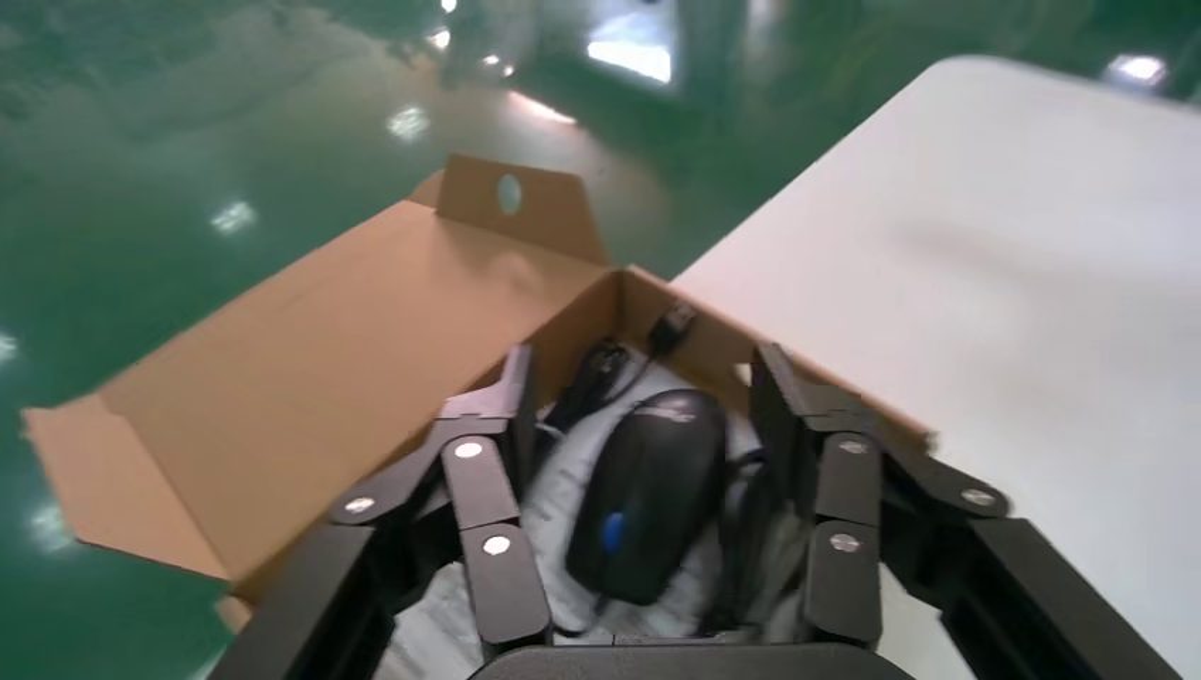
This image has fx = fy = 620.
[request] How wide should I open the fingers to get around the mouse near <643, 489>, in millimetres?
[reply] Best guess: 56 mm.
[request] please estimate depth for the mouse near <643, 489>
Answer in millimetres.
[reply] Close to 265 mm.
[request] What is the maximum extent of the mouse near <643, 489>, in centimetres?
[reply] around 10.1 cm
